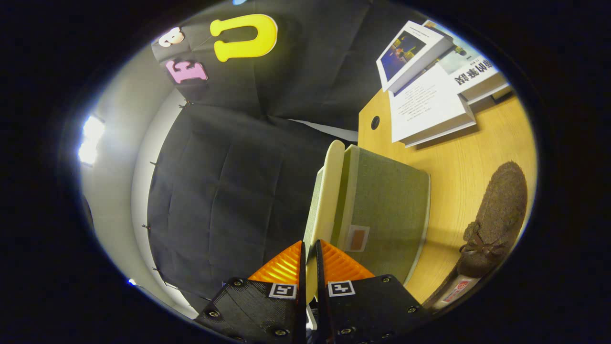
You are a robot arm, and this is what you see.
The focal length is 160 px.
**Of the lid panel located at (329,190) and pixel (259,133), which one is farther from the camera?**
pixel (259,133)

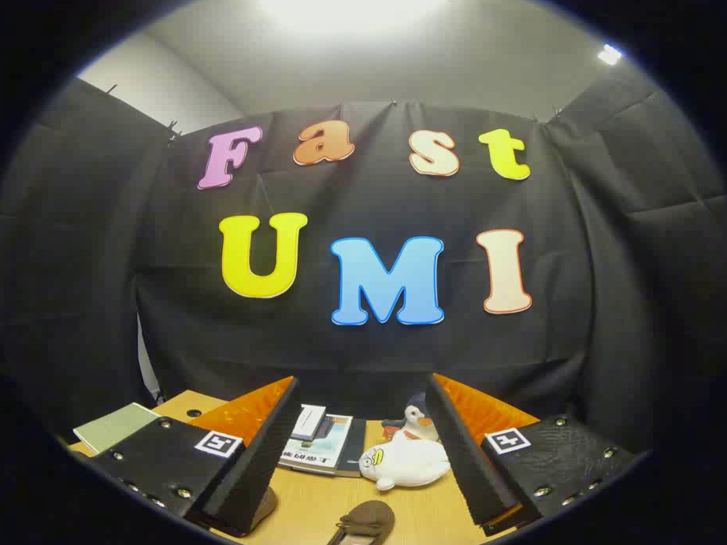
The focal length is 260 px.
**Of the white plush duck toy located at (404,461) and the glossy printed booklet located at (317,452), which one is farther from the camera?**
glossy printed booklet

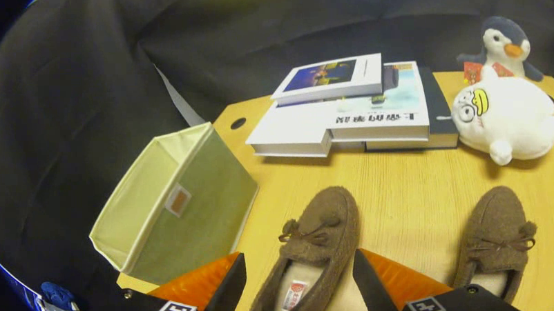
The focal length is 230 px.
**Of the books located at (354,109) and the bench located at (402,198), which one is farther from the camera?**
books

